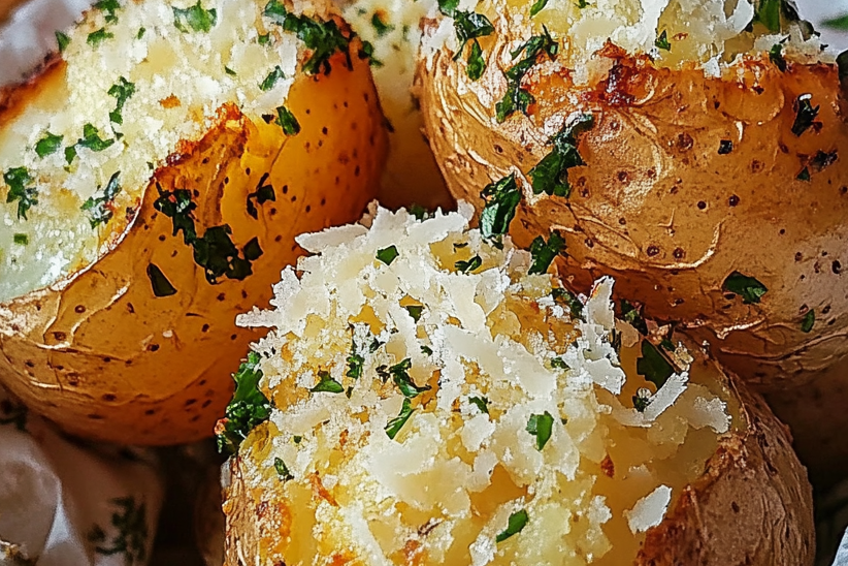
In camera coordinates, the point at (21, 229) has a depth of 260 mm.
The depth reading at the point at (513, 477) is 222 mm.
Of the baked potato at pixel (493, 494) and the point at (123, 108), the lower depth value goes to the baked potato at pixel (493, 494).
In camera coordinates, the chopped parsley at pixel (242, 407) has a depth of 238 mm.
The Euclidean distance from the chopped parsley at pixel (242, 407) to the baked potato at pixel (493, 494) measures 37 mm.
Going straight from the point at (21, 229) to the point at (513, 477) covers 84 mm.
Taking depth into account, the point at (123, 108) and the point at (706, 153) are 83 mm apart.
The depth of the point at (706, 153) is 234 mm.
